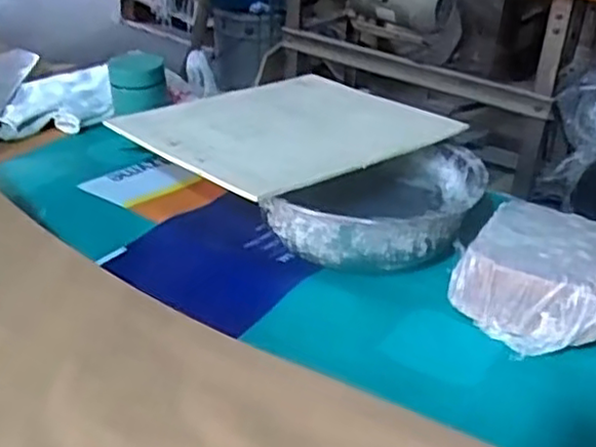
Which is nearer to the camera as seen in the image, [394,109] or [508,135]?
[394,109]

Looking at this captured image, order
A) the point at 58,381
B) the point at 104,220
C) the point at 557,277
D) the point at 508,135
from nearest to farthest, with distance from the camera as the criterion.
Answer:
the point at 58,381, the point at 557,277, the point at 104,220, the point at 508,135

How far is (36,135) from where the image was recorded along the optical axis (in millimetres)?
875

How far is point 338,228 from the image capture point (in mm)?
580

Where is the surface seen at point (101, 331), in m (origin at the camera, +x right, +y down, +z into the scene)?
(-0.137, 0.076, 0.507)

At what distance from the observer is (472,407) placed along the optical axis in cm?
49.0

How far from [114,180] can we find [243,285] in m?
0.213

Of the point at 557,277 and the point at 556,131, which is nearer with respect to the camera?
the point at 557,277

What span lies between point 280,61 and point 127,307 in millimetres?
1943

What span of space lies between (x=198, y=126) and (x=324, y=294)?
0.733 feet

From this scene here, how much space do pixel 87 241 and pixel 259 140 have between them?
0.601ft

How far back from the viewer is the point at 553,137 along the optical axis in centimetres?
209.7

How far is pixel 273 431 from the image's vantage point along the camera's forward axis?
439mm

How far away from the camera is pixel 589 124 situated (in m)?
1.997

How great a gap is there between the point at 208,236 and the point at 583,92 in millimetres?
1700

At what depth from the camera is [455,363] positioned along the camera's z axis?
20.77 inches

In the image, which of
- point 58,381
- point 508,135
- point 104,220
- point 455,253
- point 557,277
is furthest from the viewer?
point 508,135

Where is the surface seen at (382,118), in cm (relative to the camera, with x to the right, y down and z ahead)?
(8.8, -10.9, 74.1)

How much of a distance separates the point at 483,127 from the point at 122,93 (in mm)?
1721

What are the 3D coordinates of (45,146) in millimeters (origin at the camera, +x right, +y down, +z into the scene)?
(-295, -91, 853)

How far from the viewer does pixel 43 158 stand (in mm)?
820

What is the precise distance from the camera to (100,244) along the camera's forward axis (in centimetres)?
66.9
